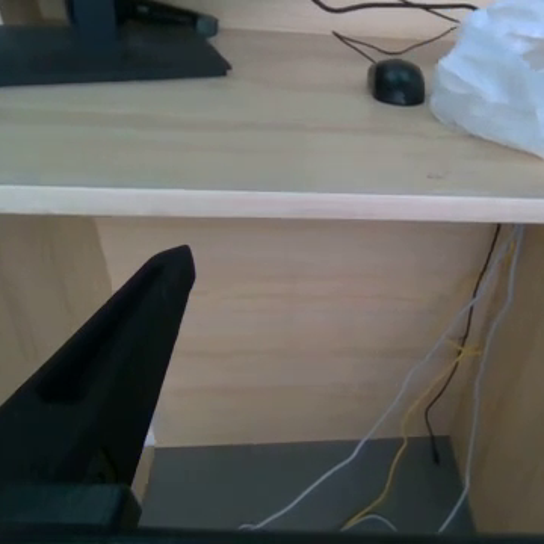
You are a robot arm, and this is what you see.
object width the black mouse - 53 mm
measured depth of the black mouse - 477 mm
